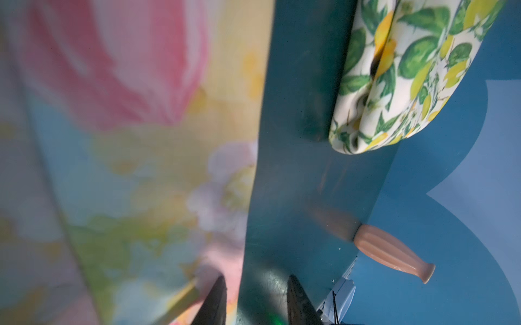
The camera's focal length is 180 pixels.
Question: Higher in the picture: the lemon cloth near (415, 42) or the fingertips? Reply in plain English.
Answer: The lemon cloth near (415, 42) is higher in the picture.

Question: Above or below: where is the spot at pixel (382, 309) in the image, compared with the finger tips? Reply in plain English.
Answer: In the image, the spot at pixel (382, 309) is below the finger tips.

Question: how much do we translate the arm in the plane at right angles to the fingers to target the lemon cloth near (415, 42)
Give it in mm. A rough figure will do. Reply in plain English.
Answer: Approximately 87 mm to the right and 104 mm up.

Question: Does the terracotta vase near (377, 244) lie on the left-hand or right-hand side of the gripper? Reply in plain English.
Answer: Right, I think.

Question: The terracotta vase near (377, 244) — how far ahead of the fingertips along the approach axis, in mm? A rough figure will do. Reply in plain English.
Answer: Roughly 207 mm ahead of the tips.

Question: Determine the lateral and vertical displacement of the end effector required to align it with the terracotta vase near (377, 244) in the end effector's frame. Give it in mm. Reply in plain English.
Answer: To center the terracotta vase near (377, 244) on the tool axis, the gripper moves 247 mm to the right and 192 mm down.

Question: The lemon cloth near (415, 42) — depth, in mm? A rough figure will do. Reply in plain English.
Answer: The lemon cloth near (415, 42) sits about 99 mm away.

